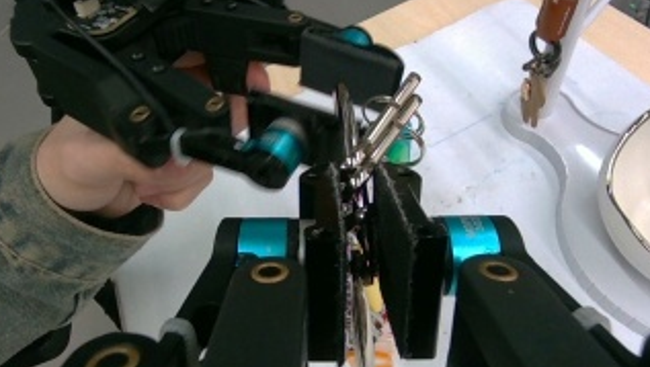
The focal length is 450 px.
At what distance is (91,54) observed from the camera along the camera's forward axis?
15.1 cm

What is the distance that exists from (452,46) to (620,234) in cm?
27.4

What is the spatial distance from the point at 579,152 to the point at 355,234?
33.4cm

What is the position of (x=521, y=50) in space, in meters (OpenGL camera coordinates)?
(0.202, 0.137, -0.463)

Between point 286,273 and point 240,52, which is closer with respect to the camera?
point 286,273

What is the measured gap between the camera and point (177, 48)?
0.184 meters

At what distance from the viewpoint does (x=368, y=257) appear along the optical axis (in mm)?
101

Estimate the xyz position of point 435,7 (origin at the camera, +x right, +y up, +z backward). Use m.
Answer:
(0.136, 0.218, -0.554)

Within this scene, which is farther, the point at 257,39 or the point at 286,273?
the point at 257,39

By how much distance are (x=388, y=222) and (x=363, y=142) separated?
0.037 meters

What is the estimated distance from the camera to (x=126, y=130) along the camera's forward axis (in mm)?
137

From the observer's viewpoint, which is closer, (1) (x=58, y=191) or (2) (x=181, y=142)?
(2) (x=181, y=142)

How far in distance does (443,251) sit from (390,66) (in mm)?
101

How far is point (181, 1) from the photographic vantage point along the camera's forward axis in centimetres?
18.0

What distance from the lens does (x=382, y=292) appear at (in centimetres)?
9.8

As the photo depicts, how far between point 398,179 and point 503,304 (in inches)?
1.66

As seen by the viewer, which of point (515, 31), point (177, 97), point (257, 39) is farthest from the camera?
point (515, 31)

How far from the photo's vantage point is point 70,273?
0.251 metres

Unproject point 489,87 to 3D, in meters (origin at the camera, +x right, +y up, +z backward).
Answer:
(0.161, 0.095, -0.443)

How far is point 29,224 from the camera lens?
0.750ft

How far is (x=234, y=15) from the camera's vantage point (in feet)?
0.578

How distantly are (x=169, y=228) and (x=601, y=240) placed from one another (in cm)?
35.5

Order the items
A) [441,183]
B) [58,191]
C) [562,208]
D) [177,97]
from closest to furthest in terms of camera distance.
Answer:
[177,97]
[58,191]
[562,208]
[441,183]
